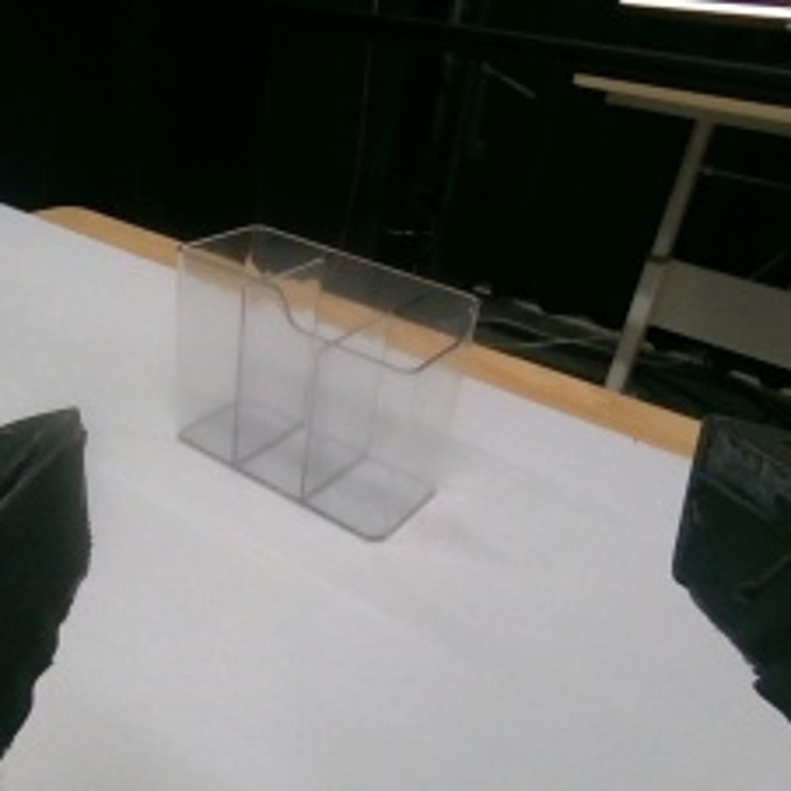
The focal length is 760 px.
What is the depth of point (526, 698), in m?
0.270
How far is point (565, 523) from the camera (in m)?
0.363
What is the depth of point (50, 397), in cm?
41.6
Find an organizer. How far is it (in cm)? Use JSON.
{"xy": [365, 397], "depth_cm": 30.7}
